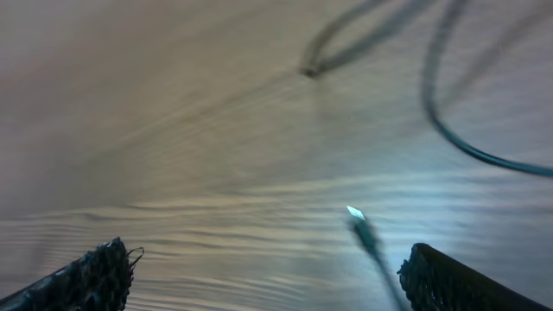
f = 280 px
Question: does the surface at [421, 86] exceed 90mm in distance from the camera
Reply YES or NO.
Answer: YES

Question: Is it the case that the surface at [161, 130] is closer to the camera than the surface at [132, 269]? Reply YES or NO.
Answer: NO

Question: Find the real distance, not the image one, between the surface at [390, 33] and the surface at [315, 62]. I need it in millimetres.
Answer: 64

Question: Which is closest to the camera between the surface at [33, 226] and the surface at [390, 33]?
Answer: surface at [390, 33]

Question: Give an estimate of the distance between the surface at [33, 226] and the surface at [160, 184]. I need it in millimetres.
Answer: 224

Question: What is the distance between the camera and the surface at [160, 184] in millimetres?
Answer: 285

